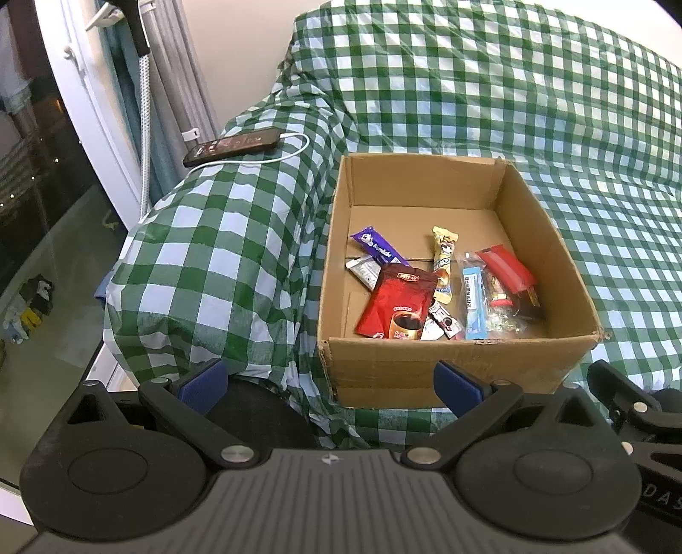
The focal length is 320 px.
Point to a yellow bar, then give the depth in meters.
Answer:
(443, 260), 0.408 meters

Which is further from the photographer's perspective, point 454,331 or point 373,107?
point 373,107

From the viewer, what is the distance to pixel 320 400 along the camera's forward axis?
1.163 feet

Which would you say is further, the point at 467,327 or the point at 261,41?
the point at 261,41

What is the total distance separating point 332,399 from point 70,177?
114.8cm

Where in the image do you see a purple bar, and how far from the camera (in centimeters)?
[377, 249], 43.4 centimeters

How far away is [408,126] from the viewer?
68.1 cm

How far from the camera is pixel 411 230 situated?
19.38 inches

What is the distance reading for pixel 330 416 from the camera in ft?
1.13

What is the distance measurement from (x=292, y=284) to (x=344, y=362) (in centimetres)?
19.5

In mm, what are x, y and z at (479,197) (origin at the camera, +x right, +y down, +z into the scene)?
(259, -151, 495)

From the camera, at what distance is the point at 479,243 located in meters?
0.46

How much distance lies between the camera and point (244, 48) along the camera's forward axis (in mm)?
754

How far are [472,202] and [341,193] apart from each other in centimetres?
24.6

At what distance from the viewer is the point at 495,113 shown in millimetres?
604

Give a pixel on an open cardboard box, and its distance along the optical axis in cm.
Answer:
(398, 370), 27.8 cm

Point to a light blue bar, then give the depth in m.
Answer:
(473, 298), 0.363 m

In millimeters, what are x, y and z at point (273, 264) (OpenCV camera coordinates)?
(-72, -25, 391)

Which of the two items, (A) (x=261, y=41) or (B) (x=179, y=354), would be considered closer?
(B) (x=179, y=354)

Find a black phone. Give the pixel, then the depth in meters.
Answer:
[232, 147], 0.454 meters

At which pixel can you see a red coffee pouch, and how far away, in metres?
(397, 305), 0.375 metres

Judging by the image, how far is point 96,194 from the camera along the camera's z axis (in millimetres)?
952

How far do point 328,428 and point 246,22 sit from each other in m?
1.04
